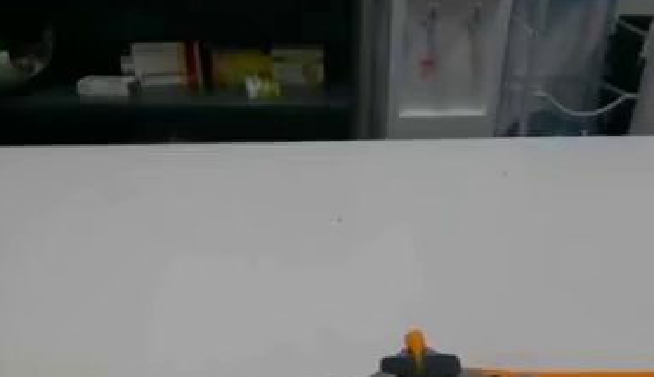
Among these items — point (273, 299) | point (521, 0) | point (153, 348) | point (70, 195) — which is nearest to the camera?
point (153, 348)

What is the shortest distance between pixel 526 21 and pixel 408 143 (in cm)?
137.5

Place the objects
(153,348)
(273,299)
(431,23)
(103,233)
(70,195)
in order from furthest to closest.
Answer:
1. (431,23)
2. (70,195)
3. (103,233)
4. (273,299)
5. (153,348)

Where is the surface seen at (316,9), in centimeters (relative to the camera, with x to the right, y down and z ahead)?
(-2.3, -50.3, 166.0)

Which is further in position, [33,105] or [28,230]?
[33,105]

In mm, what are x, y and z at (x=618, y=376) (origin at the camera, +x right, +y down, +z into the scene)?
(128, 82, 233)

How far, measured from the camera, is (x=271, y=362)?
24.9 centimetres

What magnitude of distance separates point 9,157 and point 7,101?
4.048 feet

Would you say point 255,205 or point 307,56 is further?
point 307,56

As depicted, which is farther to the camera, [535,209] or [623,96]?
[623,96]

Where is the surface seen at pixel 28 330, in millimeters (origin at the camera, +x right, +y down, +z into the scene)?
(-134, 65, 270)

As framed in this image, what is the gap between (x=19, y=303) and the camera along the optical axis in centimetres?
28.7

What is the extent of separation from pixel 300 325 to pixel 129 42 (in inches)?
62.59

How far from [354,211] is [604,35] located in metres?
1.692

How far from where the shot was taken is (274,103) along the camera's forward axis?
1.517m

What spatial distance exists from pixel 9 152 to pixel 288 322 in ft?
0.906

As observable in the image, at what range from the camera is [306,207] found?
0.364 meters

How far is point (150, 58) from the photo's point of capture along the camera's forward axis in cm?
162.2

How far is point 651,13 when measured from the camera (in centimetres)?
170.1

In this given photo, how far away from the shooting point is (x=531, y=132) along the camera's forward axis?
1676mm

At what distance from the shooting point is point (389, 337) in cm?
26.1

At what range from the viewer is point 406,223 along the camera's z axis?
349mm

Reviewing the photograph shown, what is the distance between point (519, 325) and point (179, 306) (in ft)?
0.542
